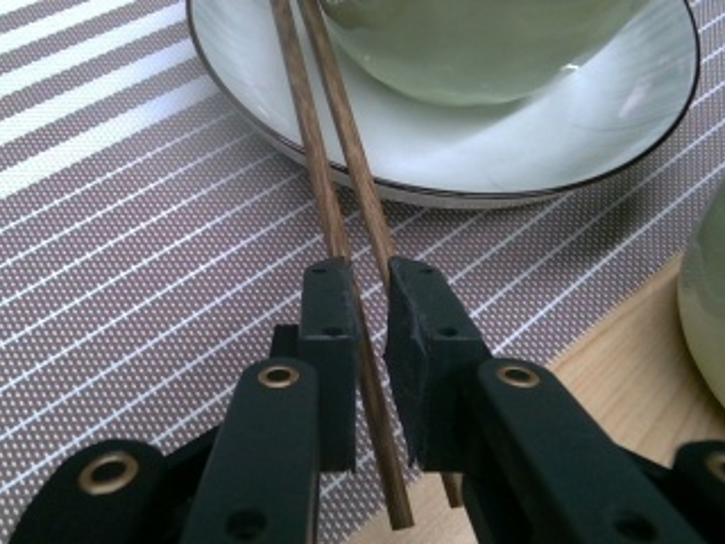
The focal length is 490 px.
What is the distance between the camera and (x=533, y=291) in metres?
0.165

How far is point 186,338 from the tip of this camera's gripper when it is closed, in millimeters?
63

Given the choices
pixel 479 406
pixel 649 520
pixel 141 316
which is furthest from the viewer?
pixel 141 316

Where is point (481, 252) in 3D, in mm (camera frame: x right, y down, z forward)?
(40, -6, 170)

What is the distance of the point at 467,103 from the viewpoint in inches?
6.67

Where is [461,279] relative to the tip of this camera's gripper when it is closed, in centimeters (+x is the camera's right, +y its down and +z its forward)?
(3.2, -0.5, 5.0)

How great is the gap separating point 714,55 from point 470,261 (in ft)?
0.525

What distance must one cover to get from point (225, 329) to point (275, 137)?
59 mm

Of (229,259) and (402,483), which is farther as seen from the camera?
(229,259)

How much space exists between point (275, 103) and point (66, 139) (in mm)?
78

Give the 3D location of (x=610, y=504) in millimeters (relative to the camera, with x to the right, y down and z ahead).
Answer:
(25, 23, 52)

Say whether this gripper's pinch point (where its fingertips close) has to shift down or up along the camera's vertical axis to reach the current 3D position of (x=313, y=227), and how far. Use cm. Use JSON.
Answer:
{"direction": "up", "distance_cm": 2.3}

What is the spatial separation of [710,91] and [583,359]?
0.461 ft

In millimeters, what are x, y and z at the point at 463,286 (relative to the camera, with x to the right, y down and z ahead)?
(32, 5, 163)

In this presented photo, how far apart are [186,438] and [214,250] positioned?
59 millimetres

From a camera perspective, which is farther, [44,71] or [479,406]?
[44,71]

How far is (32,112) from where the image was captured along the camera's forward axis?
0.574ft

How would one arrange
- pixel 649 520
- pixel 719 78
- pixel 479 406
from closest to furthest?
1. pixel 649 520
2. pixel 479 406
3. pixel 719 78

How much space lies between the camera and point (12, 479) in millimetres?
122

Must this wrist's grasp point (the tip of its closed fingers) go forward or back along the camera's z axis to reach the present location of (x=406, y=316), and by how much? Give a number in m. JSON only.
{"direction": "back", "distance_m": 0.025}

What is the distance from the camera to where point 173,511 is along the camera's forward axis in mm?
60

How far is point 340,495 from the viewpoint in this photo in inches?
5.17

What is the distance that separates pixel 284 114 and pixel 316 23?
0.033 meters

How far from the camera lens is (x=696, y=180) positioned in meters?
0.194

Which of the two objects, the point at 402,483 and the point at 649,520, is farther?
the point at 402,483

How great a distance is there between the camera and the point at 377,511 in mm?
131

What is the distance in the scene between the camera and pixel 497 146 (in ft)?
0.595
